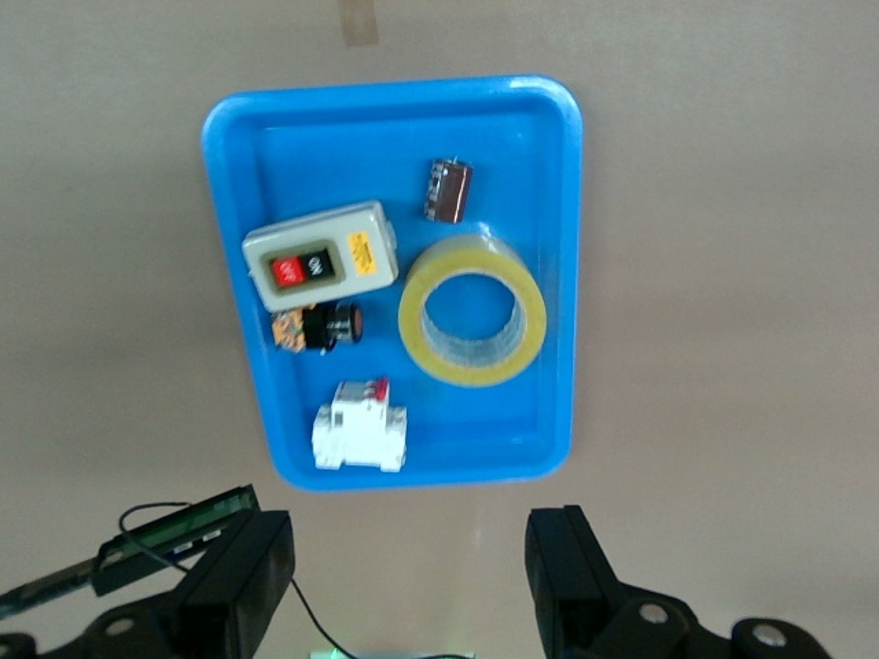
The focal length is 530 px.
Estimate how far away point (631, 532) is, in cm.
54.0
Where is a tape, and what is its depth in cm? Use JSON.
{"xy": [484, 363], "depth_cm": 41.6}
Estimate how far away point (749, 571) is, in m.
0.565
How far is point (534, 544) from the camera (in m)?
0.133
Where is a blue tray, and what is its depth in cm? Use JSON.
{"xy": [291, 151], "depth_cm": 38.6}
